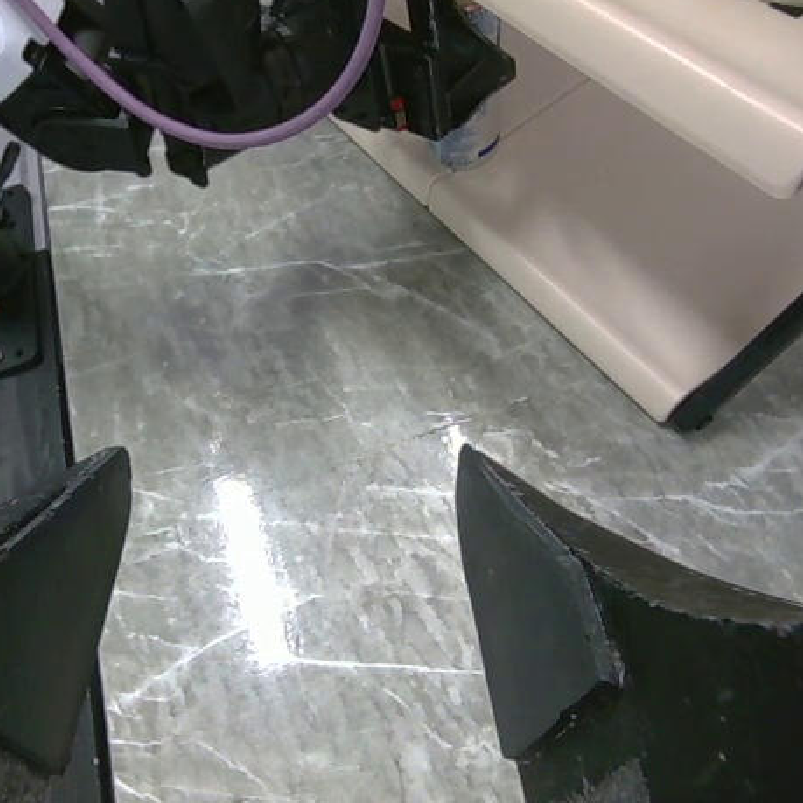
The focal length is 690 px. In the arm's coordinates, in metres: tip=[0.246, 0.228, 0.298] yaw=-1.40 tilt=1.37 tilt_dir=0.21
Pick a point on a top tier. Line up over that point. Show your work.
Top tier: pixel (749, 77)
Where the gripper would land: (414, 638)
Error right in the image ≈ 0.150 m
Error up in the image ≈ 0.153 m
Image right, in the arm's axes = (cos(yaw), sin(yaw)) = (cos(-1.40), sin(-1.40)) = (0.170, -0.985)
Image up, in the arm's axes = (-sin(yaw), cos(yaw)) = (0.985, 0.170)
Move = error right × image right + error up × image up = 0.150 × (0.170, -0.985) + 0.153 × (0.985, 0.170) = (0.176, -0.122) m
Target = tip + move = (0.246, 0.228) + (0.176, -0.122) = (0.422, 0.106) m
Length of the move = √(0.176² + (-0.122)²) = 0.214 m
Lined up before moving (within 0.02 m)? 0.214 ≥ 0.02, so no
